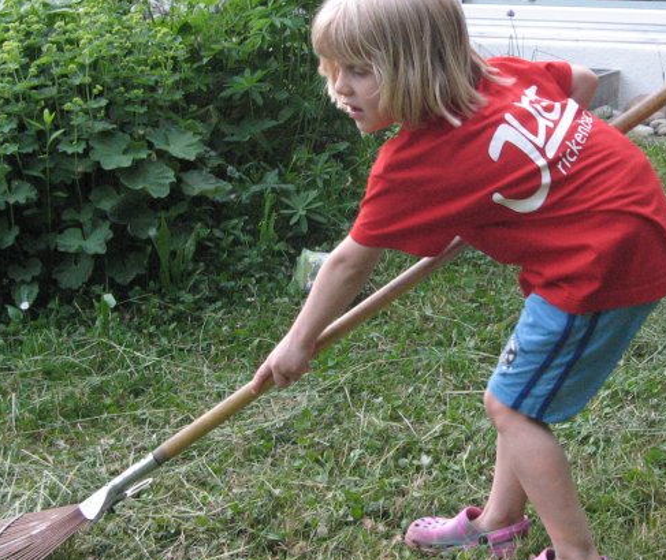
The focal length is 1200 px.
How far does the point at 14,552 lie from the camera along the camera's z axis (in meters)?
2.83

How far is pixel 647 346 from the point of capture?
3.74 m

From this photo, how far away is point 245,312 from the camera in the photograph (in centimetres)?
423

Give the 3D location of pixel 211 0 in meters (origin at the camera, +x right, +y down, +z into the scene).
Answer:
(-0.50, -1.16, 4.94)

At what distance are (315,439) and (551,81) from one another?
131cm

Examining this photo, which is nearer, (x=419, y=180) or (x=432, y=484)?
(x=419, y=180)

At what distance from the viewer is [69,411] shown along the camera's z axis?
3.65m

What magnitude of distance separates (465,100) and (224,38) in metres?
2.67

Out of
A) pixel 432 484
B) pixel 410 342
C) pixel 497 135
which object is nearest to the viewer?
pixel 497 135

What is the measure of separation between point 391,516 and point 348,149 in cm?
249

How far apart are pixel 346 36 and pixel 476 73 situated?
30 centimetres

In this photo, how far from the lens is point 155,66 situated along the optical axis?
179 inches

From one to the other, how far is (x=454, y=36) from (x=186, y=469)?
152 centimetres

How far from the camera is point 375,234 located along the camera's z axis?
2.35m

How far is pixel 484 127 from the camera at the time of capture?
7.57 feet

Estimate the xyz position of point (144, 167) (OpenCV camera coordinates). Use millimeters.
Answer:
(-669, -400, 4247)

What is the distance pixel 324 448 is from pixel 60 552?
790 millimetres

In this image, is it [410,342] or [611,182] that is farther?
[410,342]

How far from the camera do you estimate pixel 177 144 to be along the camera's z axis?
14.1 feet

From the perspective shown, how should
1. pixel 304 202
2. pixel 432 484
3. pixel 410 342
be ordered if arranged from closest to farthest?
pixel 432 484, pixel 410 342, pixel 304 202

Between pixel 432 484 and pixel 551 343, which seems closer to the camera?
pixel 551 343

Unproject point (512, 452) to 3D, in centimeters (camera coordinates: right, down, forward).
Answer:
(37, 36, 248)

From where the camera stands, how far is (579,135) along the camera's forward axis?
92.8 inches
